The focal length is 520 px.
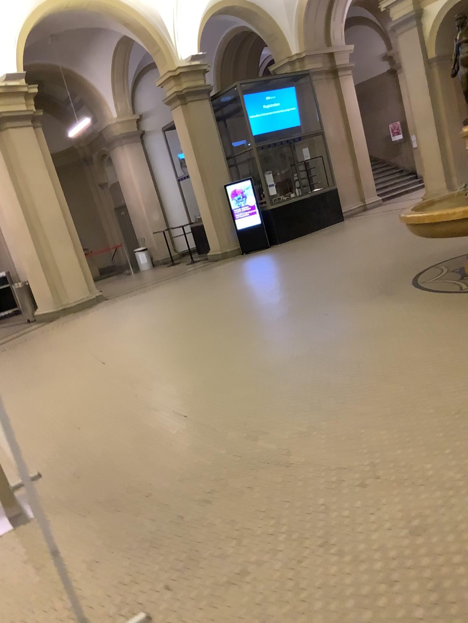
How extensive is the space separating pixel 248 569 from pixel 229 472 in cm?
79

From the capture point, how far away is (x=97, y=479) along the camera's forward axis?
3176mm

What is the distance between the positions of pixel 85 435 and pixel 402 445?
2.36m

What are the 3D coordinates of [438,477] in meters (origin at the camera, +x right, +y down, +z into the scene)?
(0.92, 0.77, 2.32)

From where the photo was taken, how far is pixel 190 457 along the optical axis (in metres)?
3.13

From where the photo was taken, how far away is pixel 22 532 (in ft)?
9.06

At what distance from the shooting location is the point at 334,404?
10.9ft

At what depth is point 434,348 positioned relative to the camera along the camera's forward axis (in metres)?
3.79

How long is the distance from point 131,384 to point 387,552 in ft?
10.6

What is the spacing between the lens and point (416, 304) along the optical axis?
490 centimetres

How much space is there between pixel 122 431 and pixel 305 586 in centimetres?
221

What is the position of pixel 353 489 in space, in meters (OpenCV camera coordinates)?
(0.56, 0.85, 2.39)

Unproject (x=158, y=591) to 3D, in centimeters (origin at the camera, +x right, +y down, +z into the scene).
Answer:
(-30, 115, 208)

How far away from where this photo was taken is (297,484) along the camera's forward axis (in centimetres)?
255

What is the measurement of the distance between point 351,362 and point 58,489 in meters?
2.23

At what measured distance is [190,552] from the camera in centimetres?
227

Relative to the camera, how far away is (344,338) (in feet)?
14.9
